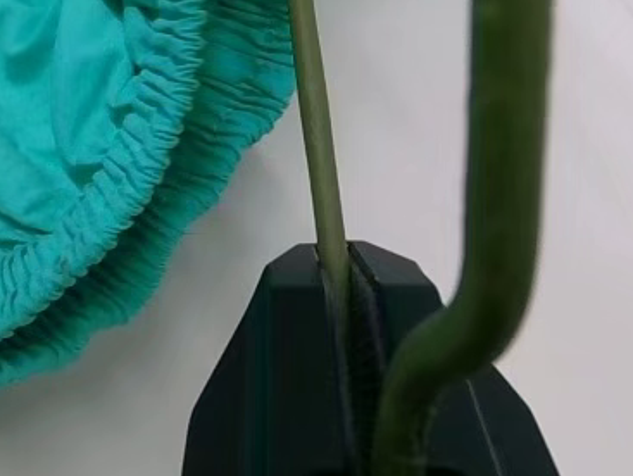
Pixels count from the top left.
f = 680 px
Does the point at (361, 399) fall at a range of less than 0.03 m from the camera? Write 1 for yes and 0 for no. 0
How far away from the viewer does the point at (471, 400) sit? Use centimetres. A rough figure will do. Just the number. 7
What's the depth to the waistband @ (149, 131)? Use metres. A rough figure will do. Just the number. 0.10
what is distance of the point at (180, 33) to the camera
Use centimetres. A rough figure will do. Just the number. 10
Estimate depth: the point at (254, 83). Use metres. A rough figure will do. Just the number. 0.11
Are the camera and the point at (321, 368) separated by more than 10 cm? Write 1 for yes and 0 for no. 0
